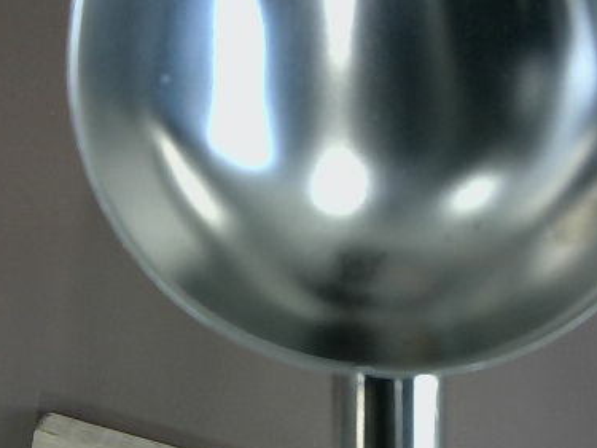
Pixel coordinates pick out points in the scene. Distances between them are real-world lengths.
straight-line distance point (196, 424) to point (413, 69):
331 mm.
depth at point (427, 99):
113 mm.
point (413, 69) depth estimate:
114 mm.
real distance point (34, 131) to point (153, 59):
264 mm.
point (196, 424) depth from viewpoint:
407 mm.
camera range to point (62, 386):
406 mm.
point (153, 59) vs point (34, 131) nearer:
Point (153, 59).
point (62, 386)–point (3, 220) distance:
98 mm.
